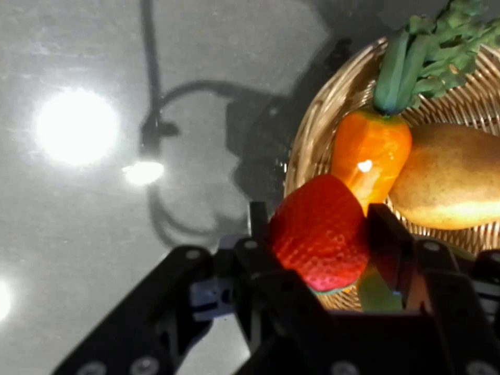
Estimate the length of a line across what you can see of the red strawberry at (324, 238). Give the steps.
Physical span: about 4.3 cm
Opposite edges: (291, 193), (354, 280)
Span in the image = sqrt((354 - 291)^2 + (280 - 193)^2) = 107 px
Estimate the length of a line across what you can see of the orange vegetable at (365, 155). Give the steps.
Physical span: about 4.0 cm
Opposite edges: (335, 140), (398, 173)
Span in the image = sqrt((398 - 335)^2 + (173 - 140)^2) = 71 px
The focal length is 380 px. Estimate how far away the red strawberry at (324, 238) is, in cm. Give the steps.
Distance from the camera = focal length * physical span / span in the image = 380 * 4.3 / 107 = 15.3 cm
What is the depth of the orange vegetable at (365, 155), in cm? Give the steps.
Distance from the camera = focal length * physical span / span in the image = 380 * 4.0 / 71 = 21.4 cm
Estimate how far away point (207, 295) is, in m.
0.113
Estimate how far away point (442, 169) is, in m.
0.206
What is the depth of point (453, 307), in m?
0.090
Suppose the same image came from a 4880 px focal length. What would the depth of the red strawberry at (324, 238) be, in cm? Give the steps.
Distance from the camera = focal length * physical span / span in the image = 4880 * 4.3 / 107 = 196.1 cm
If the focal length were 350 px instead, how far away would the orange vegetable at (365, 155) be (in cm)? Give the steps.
Distance from the camera = focal length * physical span / span in the image = 350 * 4.0 / 71 = 19.7 cm
